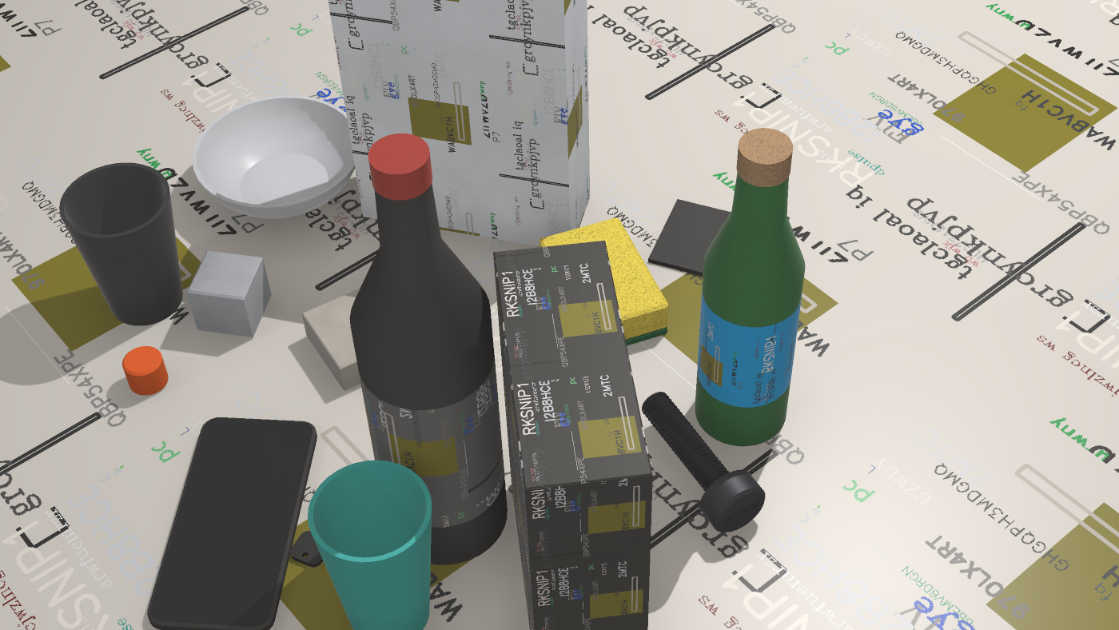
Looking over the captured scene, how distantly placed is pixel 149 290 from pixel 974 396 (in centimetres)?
56.0

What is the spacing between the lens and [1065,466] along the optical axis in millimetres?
1000

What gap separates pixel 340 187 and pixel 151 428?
22.8 centimetres

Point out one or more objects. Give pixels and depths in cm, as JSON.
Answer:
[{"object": "cylinder", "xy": [145, 370], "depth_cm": 104.3}]

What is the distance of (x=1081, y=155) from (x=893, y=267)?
7.71 inches

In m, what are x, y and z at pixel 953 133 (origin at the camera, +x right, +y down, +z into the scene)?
(0.304, -0.140, 1.217)

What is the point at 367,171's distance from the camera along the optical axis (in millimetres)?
1133

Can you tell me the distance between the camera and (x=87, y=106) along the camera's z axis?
4.149 feet

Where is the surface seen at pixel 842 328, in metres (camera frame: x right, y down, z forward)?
(0.195, 0.009, 1.084)

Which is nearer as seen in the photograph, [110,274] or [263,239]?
[110,274]

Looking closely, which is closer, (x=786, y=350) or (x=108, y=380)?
(x=786, y=350)

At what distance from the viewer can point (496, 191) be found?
1.114 metres

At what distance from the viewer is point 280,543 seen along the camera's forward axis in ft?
3.167

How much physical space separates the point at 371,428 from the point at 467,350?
9.8cm

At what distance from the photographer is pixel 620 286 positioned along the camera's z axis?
3.525ft

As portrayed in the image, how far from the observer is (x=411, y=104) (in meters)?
1.074

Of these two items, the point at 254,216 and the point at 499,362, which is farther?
the point at 254,216

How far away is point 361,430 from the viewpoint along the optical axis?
40.70 inches
